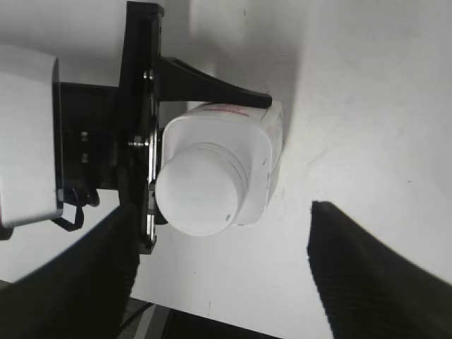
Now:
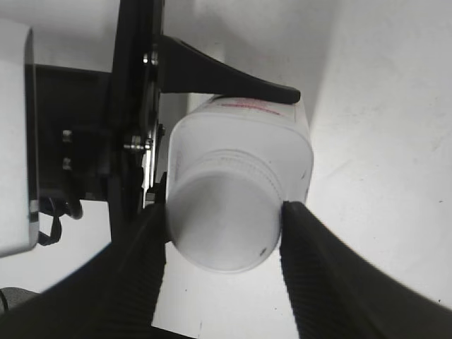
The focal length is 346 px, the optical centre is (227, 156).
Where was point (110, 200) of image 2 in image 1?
[120, 189]
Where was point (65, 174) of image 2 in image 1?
[84, 167]
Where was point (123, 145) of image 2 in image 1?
[128, 143]
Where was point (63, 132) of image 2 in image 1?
[82, 133]
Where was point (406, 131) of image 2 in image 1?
[372, 122]
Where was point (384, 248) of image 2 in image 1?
hidden
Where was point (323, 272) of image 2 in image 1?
on the gripper
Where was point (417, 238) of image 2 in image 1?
[391, 217]
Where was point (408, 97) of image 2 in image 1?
[371, 93]
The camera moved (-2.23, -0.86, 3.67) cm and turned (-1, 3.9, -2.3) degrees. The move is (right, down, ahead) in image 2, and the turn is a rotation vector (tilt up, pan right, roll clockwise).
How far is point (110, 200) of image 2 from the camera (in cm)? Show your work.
Match in image 1: (120, 189)
Lens distortion: small
Corrected for the turn = (120, 189) rotated by (1, -3.9, 2.3) degrees = (93, 179)
Parallax in y = 179 - 200 = -21 px
Pixels from centre = 179 - 156 = 23 px
Depth = (focal length * move down - pixels from centre * move ahead) / parallax = (346 * (-0.86) - 23 * 3.67) / (-21) = (-297.56 - 84.41) / (-21) = -381.97 / (-21) = 18.2 cm
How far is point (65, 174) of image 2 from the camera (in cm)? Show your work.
Match in image 1: (84, 167)
Lens distortion: small
Corrected for the turn = (84, 167) rotated by (1, -3.9, 2.3) degrees = (55, 155)
Parallax in y = 155 - 174 = -19 px
Pixels from centre = 155 - 156 = -1 px
Depth = (focal length * move down - pixels from centre * move ahead) / parallax = (346 * (-0.86) - (-1) * 3.67) / (-19) = (-297.56 - (-3.67)) / (-19) = -293.89 / (-19) = 15.5 cm
